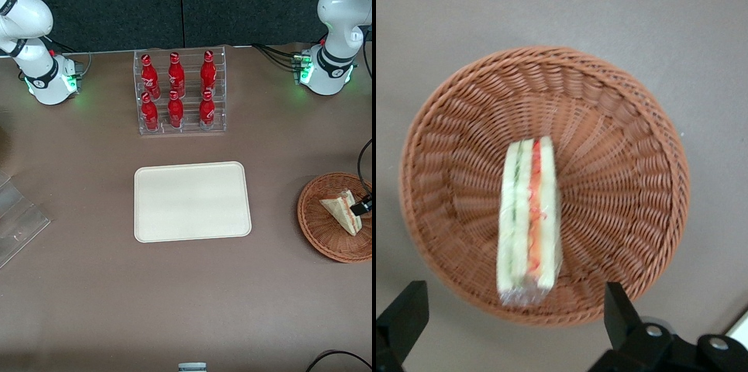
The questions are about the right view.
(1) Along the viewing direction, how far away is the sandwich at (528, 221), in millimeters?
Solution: Its depth is about 266 millimeters.
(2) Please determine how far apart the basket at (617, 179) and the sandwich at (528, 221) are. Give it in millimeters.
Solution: Around 118 millimeters.
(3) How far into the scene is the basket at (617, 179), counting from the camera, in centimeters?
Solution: 33.3 centimeters or so.
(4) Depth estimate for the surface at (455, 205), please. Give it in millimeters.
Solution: It's 350 millimeters away.
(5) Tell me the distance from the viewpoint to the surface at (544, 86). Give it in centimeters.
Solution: It's 30.6 centimeters away.
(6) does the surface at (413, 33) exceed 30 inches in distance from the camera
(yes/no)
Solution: No
